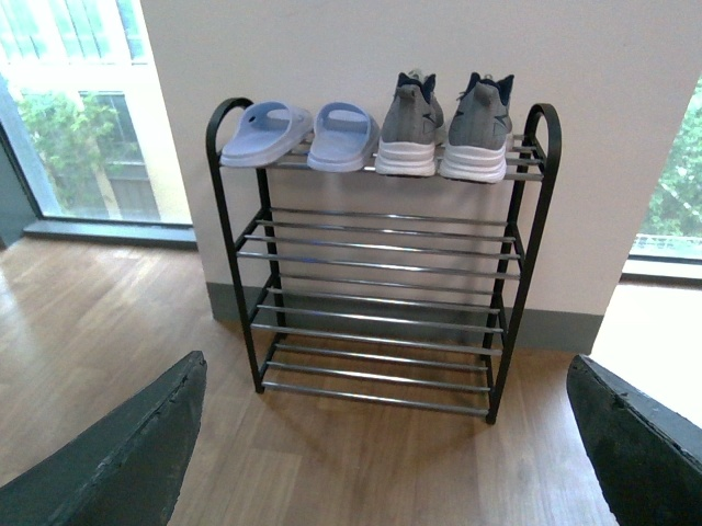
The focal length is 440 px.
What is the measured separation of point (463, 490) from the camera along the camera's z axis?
733mm

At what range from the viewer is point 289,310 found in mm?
1027

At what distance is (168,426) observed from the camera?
80 millimetres

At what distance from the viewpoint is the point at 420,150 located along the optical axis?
56.1 cm

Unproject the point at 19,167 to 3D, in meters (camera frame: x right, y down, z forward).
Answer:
(-1.184, -0.361, 1.541)

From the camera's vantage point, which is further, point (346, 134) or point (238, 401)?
point (238, 401)

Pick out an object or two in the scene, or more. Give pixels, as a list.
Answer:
- shoe rack (378, 264)

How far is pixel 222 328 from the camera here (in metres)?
1.127

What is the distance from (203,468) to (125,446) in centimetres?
84.1

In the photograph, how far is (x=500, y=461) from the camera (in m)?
0.776

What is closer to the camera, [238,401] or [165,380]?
[165,380]

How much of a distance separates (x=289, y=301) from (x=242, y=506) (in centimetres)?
45.8

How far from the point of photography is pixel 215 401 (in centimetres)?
92.9

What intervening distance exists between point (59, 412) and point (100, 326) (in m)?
0.286

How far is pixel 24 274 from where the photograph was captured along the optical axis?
4.605 feet

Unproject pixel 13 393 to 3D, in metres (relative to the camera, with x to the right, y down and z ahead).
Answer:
(-0.782, 0.292, 1.002)

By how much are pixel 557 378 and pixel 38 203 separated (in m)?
1.798

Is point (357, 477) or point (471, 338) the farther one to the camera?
point (471, 338)
